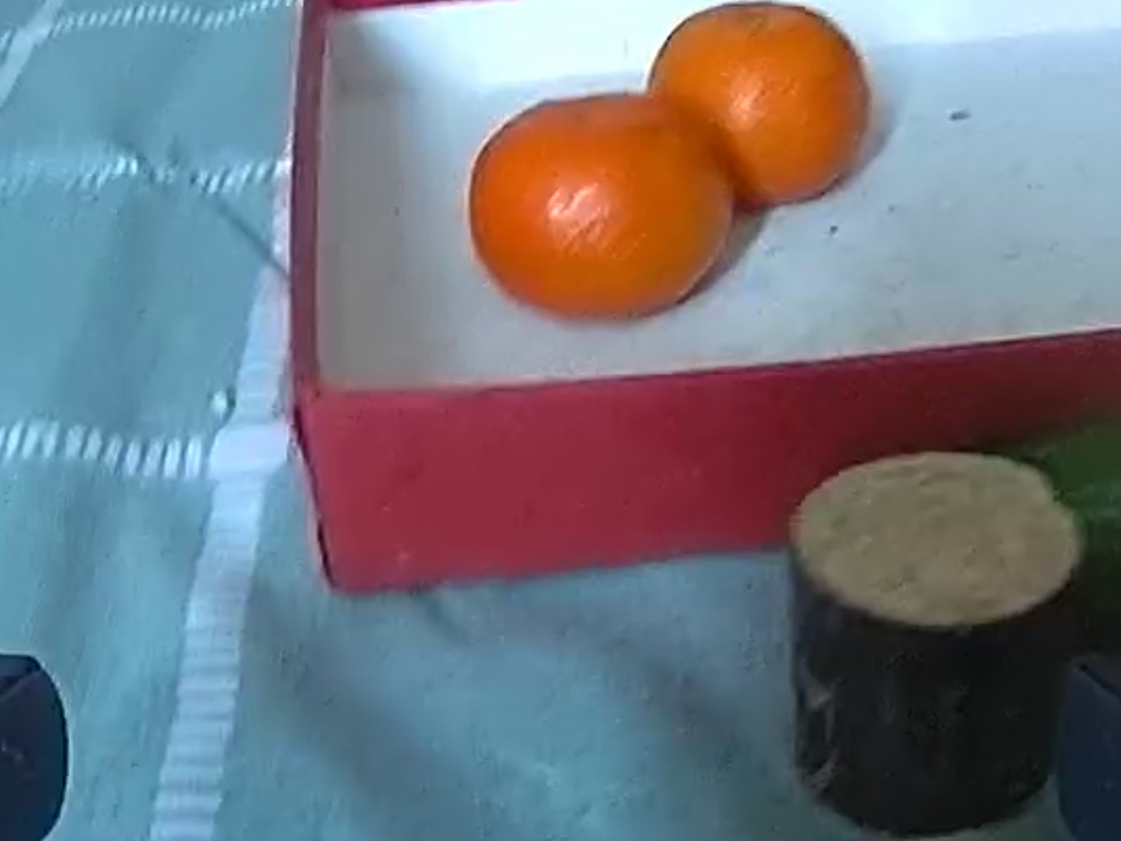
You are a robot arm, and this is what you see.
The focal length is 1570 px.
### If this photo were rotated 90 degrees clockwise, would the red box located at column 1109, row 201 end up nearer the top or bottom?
bottom

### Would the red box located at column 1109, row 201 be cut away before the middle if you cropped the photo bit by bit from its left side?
no

